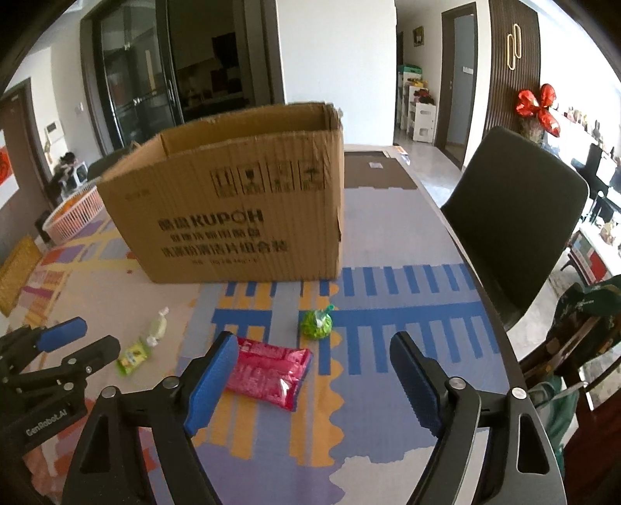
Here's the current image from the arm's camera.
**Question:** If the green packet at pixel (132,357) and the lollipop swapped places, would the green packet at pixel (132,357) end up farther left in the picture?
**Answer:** no

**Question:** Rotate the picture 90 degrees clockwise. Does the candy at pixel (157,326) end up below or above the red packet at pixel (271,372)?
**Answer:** above

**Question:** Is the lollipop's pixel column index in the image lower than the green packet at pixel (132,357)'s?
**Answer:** no

